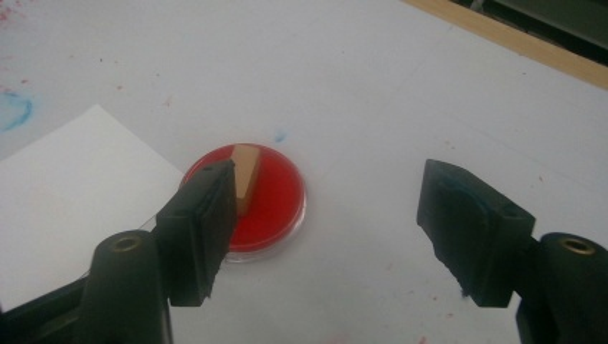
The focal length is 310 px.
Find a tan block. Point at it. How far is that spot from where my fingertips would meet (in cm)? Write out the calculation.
Where the fingertips would meet: pixel (327, 195), depth ≈ 11.2 cm
Tan block: pixel (247, 175), depth ≈ 18.0 cm
Forward = object depth - fingertip depth = 18.0 - 11.2 = 6.8 cm
Right of the fingertips ≈ -4.1 cm
Down from the fingertips ≈ -0.7 cm
Straight-line distance = sqrt(forward^2 + right^2 + down^2) = sqrt(6.8^2 + (-4.1)^2 + (-0.7)^2) = 8.0 cm
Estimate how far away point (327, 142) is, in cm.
24.2
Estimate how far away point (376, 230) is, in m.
0.204
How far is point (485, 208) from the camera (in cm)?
7.4
